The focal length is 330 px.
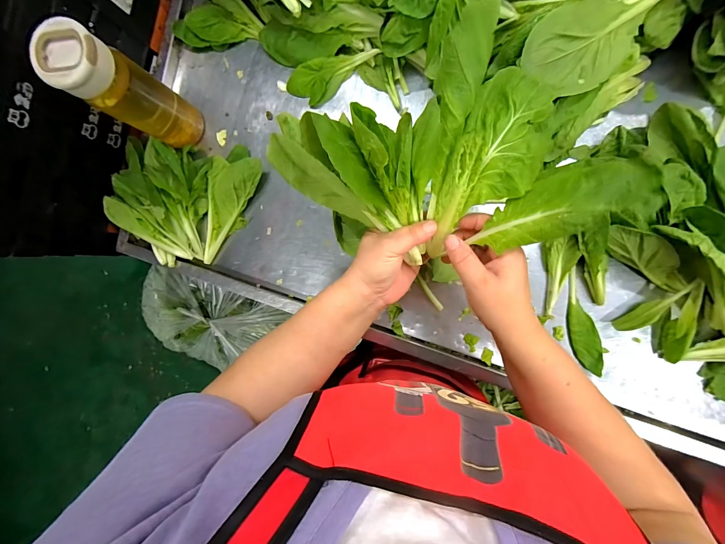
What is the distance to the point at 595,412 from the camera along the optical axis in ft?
0.970

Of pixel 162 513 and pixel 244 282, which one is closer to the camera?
pixel 162 513

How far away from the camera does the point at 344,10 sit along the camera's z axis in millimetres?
462

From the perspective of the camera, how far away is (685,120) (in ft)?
1.274

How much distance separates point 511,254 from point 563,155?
258 mm

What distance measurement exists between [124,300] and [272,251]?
4.740 feet

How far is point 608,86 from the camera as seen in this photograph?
418mm

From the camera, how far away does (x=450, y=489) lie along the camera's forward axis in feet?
0.617

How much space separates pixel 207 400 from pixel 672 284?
585 millimetres

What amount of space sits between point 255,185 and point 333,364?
1.035 feet

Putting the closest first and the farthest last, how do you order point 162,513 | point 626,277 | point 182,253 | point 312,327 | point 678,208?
point 162,513 < point 312,327 < point 678,208 < point 626,277 < point 182,253

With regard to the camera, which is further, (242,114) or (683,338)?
(242,114)

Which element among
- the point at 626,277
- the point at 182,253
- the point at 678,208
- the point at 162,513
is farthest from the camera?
the point at 182,253

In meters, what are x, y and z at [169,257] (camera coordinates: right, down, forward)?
(-0.311, -0.023, 0.536)

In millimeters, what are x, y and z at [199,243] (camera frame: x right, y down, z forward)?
(-271, -48, 552)

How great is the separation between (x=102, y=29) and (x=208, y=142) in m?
0.181

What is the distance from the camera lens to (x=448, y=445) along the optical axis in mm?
217

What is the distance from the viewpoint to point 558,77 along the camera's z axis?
405 millimetres

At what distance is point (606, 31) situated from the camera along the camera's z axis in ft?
1.281

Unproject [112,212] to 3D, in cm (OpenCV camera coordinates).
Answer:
(-39.7, -9.5, 53.1)

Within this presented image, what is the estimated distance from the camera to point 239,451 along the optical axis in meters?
0.215

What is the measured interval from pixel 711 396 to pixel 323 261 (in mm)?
580

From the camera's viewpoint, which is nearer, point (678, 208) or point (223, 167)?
point (678, 208)
